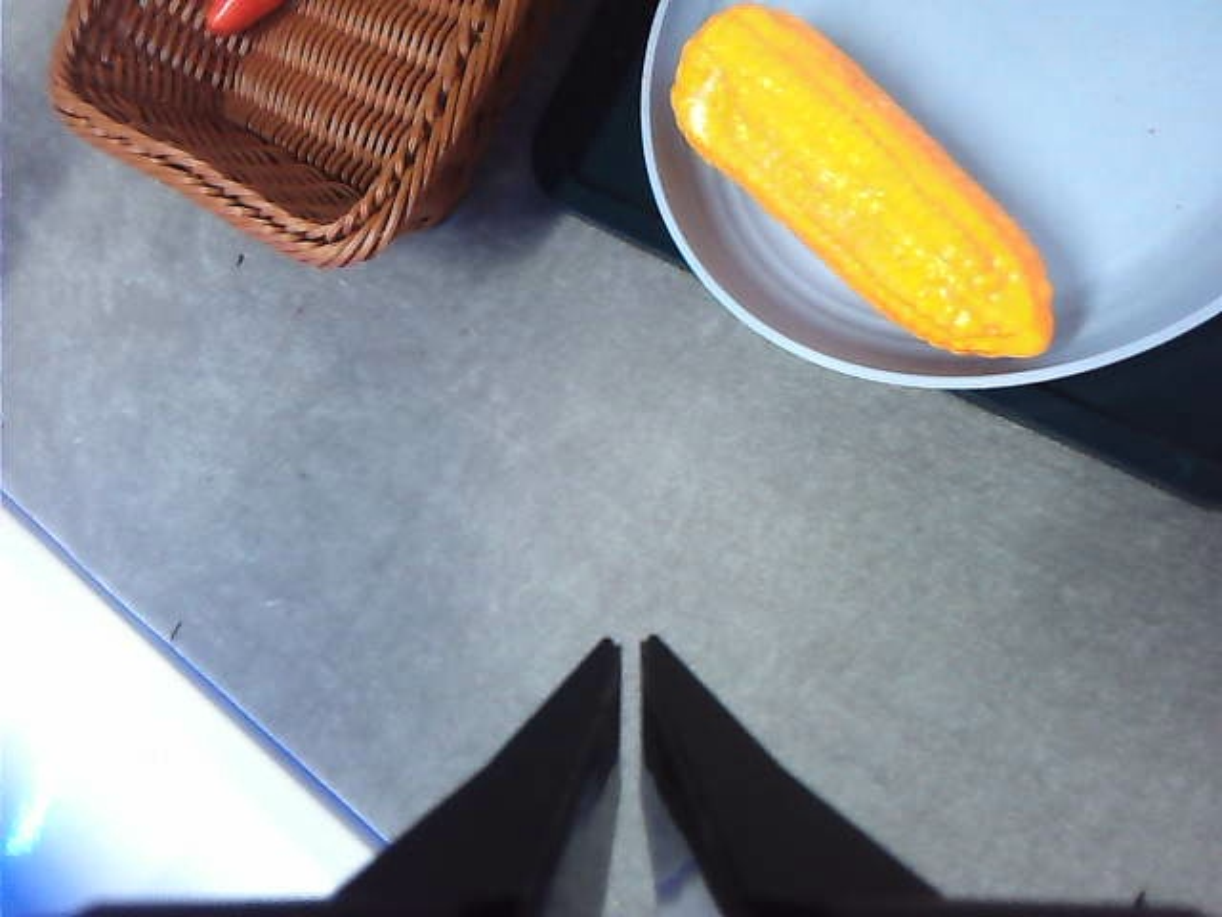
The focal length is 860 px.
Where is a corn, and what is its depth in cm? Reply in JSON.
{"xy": [860, 176], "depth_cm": 23.0}
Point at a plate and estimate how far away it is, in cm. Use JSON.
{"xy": [1127, 115], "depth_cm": 24.9}
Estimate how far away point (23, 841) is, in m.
0.373
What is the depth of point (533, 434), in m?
0.309
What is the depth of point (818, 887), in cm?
6.6
